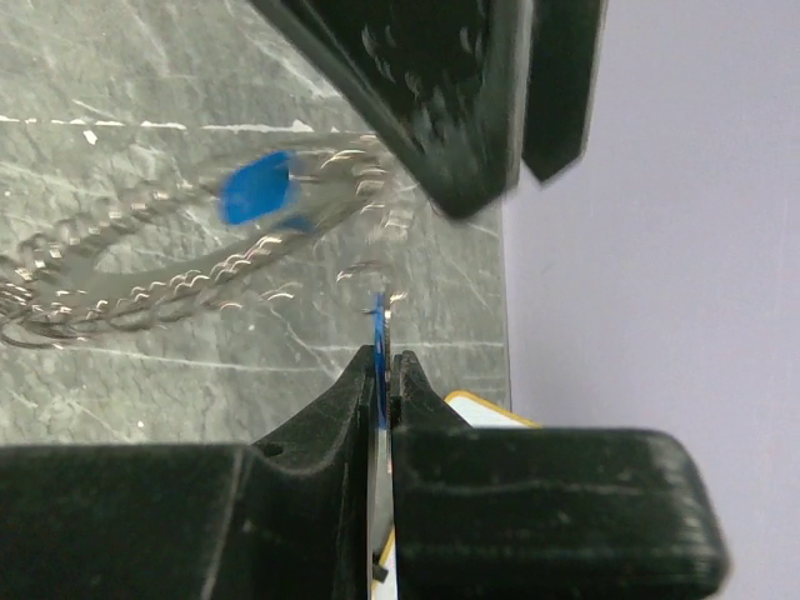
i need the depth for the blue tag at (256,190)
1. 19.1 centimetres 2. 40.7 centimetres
2.
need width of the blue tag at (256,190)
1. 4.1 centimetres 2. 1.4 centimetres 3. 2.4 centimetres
1.
